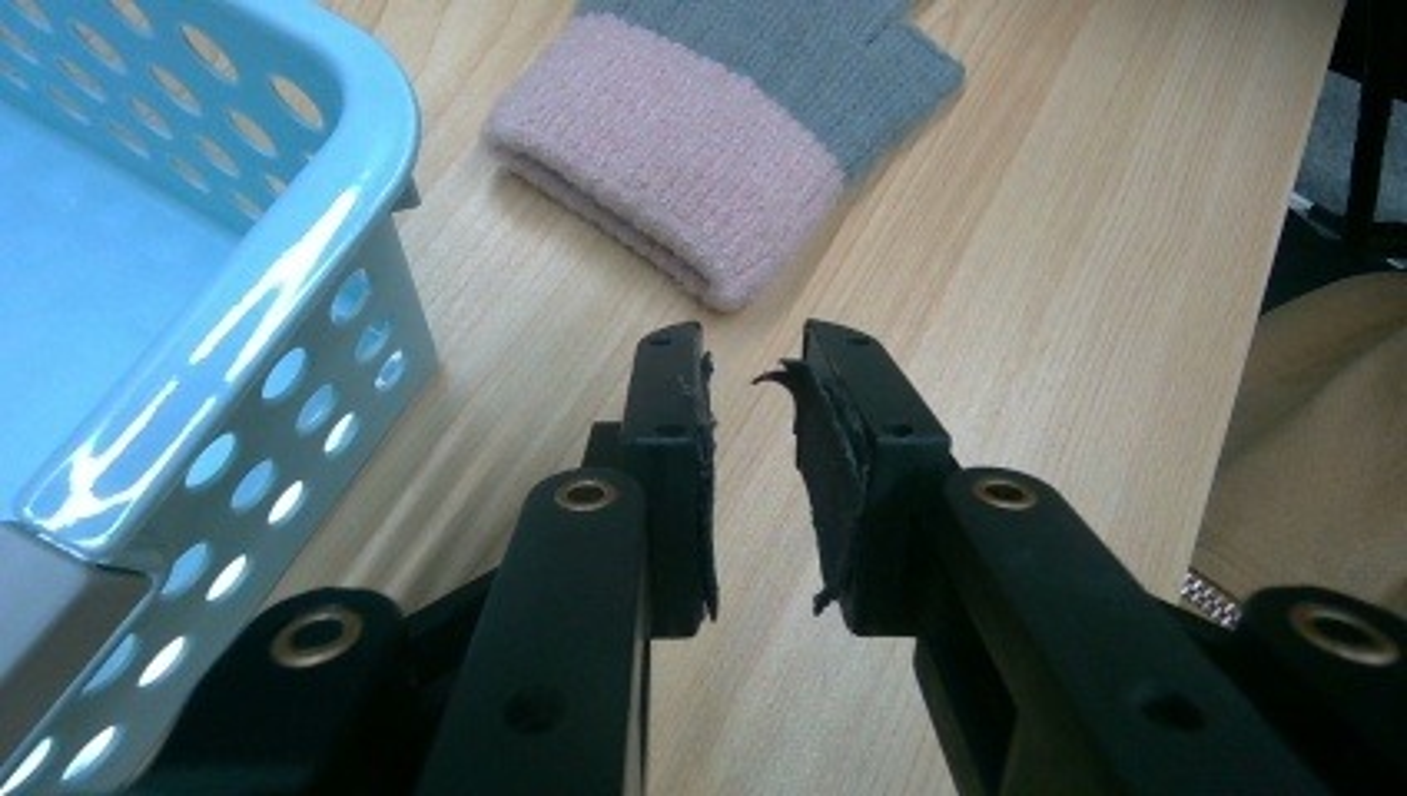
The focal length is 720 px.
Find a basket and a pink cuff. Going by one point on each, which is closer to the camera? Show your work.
Basket: pixel (217, 349), depth ≈ 7.6 cm
Pink cuff: pixel (632, 127), depth ≈ 17.2 cm
Depths: 7.6 < 17.2
Closer: basket
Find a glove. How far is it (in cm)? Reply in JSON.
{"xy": [695, 121], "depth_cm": 17.5}
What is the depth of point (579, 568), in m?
0.07
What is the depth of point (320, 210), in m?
0.08
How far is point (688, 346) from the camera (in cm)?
10.5
